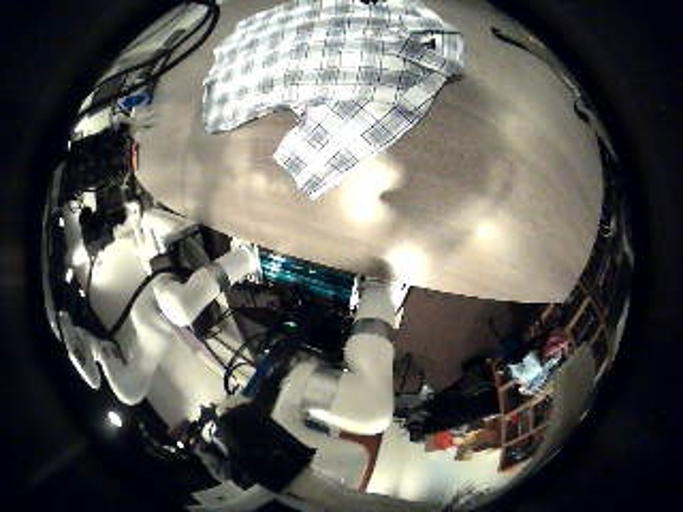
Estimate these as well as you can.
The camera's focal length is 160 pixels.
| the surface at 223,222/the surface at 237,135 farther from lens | The surface at 223,222 |
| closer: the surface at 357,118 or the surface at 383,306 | The surface at 357,118 |
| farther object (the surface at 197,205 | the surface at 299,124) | The surface at 197,205 |
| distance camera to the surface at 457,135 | 165 millimeters |
